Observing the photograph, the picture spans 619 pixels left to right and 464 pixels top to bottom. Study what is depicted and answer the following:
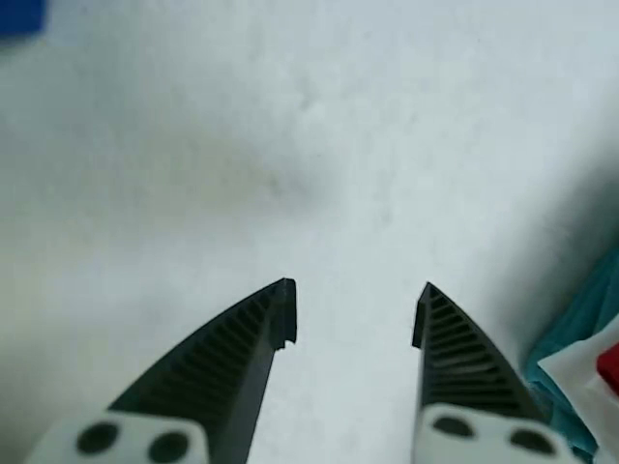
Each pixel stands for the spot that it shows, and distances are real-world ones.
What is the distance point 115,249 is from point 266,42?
0.097 m

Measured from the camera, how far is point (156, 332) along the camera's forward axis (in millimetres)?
164

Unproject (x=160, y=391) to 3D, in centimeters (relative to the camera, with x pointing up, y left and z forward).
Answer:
(-3.2, 3.2, 8.7)

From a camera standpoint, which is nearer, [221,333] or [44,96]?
[221,333]

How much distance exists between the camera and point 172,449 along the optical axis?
7.2cm

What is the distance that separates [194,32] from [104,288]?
10.1cm

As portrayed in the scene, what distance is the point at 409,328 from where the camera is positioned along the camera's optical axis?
18.0cm

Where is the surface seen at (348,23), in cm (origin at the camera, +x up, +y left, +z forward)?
(8.3, -1.2, 17.5)

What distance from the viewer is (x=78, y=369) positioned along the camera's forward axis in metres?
0.160

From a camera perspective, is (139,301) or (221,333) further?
(139,301)

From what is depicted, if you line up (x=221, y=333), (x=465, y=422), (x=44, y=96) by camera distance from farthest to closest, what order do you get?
(x=44, y=96)
(x=221, y=333)
(x=465, y=422)

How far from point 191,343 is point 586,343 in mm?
142

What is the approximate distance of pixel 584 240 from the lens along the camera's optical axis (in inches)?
7.59

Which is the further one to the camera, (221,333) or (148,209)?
(148,209)

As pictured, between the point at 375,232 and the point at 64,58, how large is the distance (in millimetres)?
132

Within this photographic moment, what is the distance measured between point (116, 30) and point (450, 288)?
0.163 m

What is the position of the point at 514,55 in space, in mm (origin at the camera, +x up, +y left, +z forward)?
(75, -83, 186)

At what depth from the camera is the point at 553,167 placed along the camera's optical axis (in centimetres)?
19.0

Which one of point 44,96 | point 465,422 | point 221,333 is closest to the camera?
point 465,422

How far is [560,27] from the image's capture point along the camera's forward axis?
0.623ft

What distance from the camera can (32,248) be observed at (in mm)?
157

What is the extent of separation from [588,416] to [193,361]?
142 mm

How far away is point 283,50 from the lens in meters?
0.171
